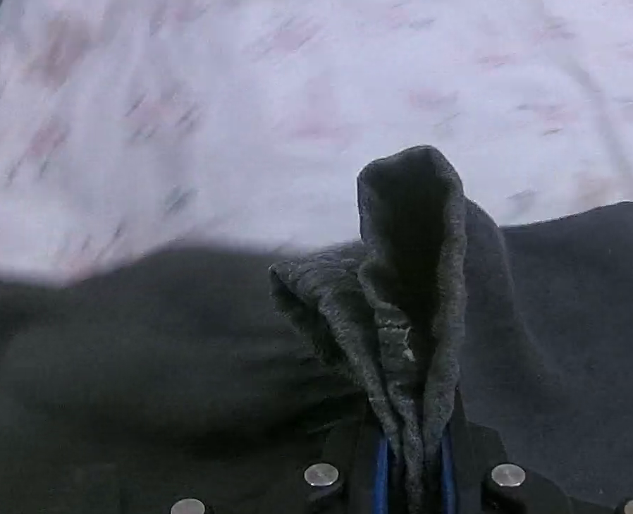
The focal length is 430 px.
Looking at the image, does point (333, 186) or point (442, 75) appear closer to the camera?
point (333, 186)

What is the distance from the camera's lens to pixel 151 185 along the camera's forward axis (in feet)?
0.800

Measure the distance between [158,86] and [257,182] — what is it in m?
0.105

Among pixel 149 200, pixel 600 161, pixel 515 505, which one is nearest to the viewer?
pixel 515 505

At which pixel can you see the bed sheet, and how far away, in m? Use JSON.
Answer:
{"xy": [337, 39], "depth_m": 0.290}

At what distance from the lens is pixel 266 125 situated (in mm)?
262

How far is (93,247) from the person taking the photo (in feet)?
0.754

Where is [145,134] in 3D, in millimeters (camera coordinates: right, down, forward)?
(-111, -77, 254)

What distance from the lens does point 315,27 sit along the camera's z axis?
0.291m

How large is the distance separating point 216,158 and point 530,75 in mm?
246

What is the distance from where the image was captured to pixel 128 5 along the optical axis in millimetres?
281

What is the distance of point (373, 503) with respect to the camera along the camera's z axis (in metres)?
0.069

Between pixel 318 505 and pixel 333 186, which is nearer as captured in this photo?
pixel 318 505

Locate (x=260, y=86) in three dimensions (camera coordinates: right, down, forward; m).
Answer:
(-0.041, -0.112, 0.271)

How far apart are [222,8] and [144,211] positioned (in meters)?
0.171

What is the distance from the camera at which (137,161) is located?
0.248 metres

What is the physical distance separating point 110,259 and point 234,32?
17.9 cm

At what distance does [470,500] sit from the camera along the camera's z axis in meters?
0.066

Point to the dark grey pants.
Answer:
[586,336]
